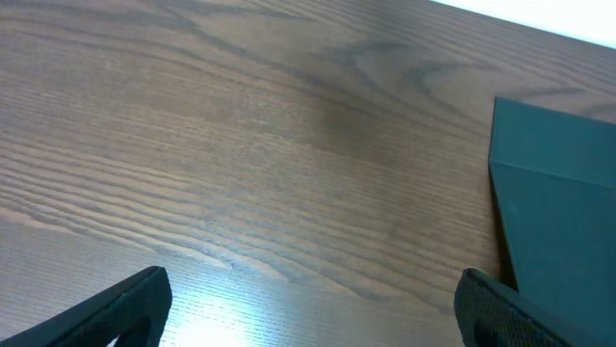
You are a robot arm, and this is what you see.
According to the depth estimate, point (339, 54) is 35.6 cm from the camera.
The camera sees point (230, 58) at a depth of 34.5 cm.
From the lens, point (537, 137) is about 36.0 cm away.
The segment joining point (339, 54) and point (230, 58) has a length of 12.2 cm.
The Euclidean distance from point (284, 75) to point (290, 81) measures 0.9 cm.
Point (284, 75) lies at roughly 34.7 cm from the camera.
